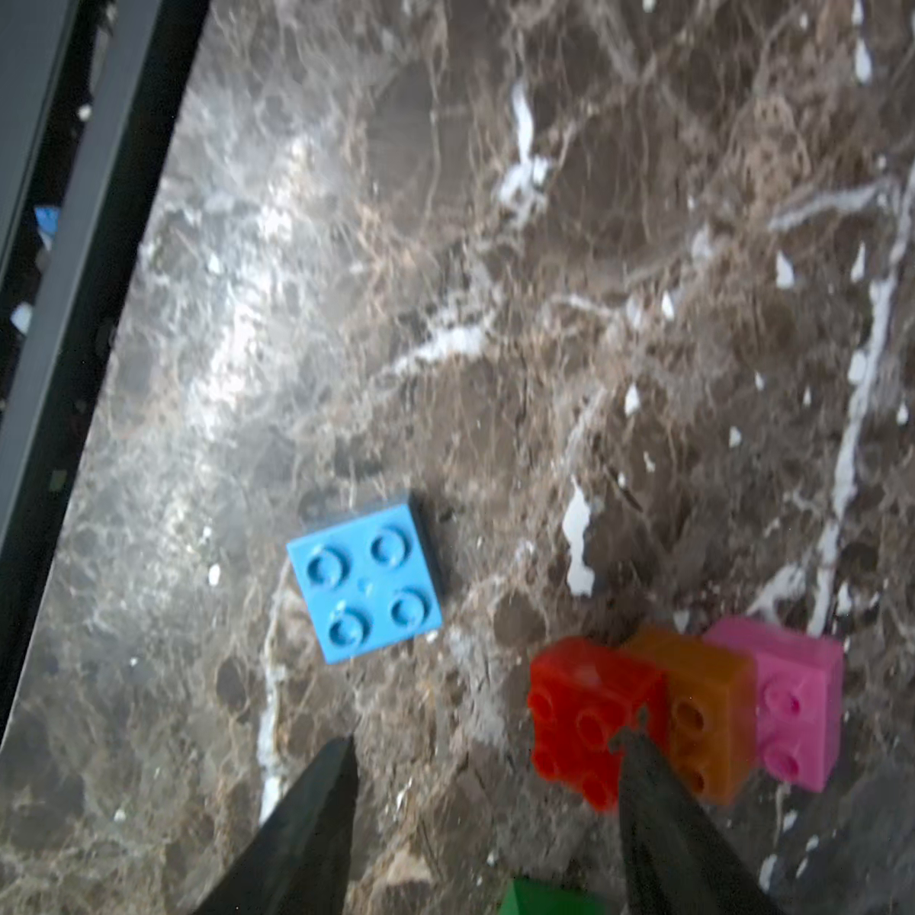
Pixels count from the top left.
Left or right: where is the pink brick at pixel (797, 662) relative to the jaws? Right
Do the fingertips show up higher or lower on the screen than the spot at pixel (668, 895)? Higher
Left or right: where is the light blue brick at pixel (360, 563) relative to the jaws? Left
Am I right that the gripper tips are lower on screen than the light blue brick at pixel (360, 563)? Yes
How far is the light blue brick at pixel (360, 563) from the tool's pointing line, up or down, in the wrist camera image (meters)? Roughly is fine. Up by 0.01 metres
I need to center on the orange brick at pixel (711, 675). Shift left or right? Right
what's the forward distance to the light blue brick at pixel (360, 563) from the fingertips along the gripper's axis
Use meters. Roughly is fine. 0.04 metres
